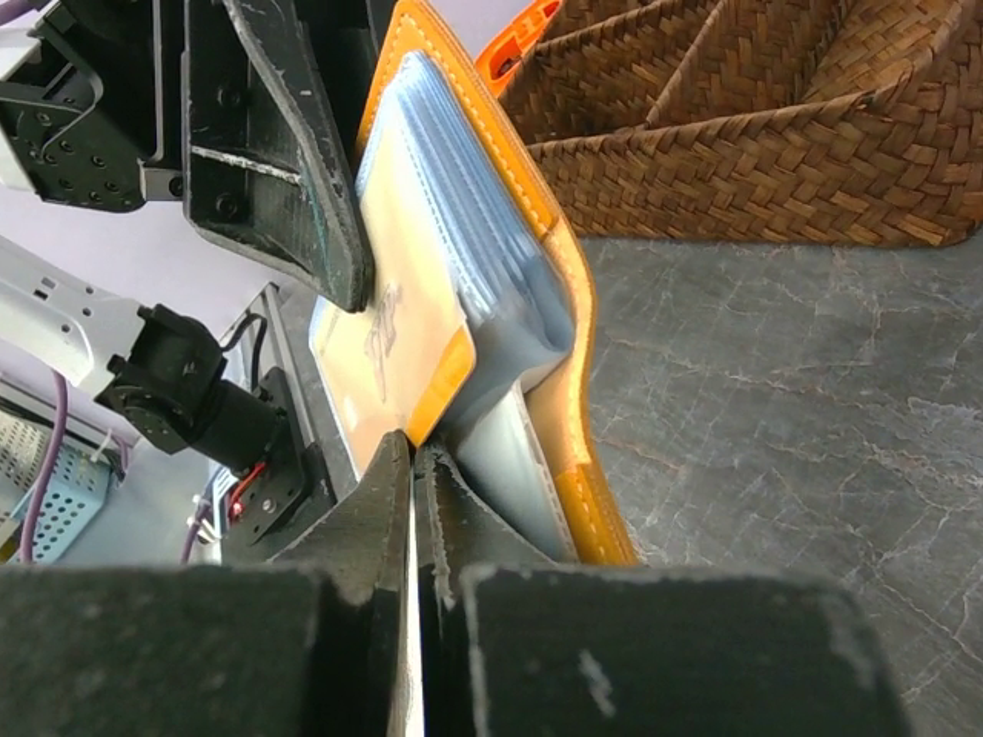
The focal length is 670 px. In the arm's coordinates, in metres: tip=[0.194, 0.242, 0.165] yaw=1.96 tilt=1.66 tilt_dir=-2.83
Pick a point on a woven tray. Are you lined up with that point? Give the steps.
Woven tray: at (814, 122)
Where the gripper would land, going straight down: (413, 445)
Error right in the image ≈ 0.116 m
Error up in the image ≈ 0.134 m
Image right, in the arm's axes = (cos(yaw), sin(yaw)) = (cos(1.96), sin(1.96)) = (-0.379, 0.925)
Image up, in the arm's axes = (-sin(yaw), cos(yaw)) = (-0.925, -0.379)
Move = error right × image right + error up × image up = 0.116 × (-0.379, 0.925) + 0.134 × (-0.925, -0.379) = (-0.168, 0.057) m
New position = tip + move = (0.194, 0.242) + (-0.168, 0.057) = (0.026, 0.299) m
Distance to move = √((-0.168)² + 0.057²) = 0.177 m
Lined up (within 0.02 m)? 0.177 ≥ 0.02, so no
